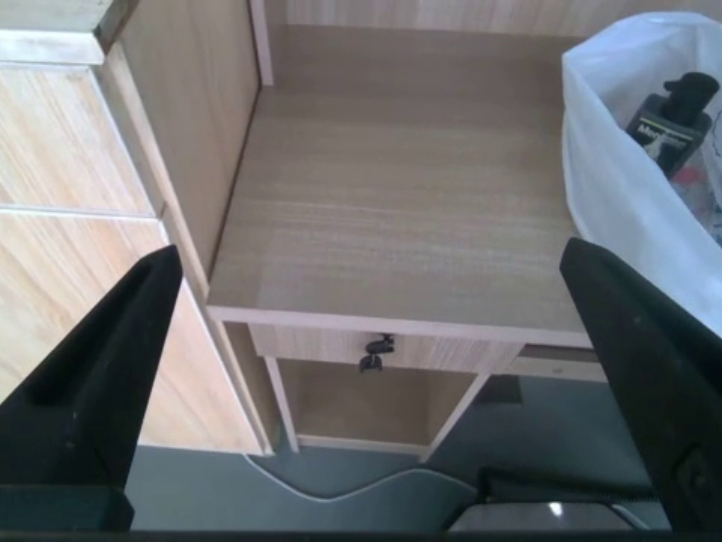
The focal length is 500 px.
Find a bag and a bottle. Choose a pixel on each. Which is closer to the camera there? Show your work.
Bag: at (632, 216), depth ~ 39.7 cm
Bottle: at (670, 127), depth ~ 44.4 cm
Compare the depths: 39.7 < 44.4
Closer: bag
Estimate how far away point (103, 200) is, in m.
0.353
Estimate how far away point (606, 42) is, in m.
0.488
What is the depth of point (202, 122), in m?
0.419
